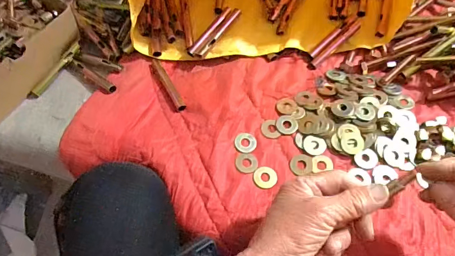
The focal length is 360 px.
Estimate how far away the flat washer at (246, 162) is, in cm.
39.6
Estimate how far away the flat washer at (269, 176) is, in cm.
39.0
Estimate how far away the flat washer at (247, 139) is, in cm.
40.8
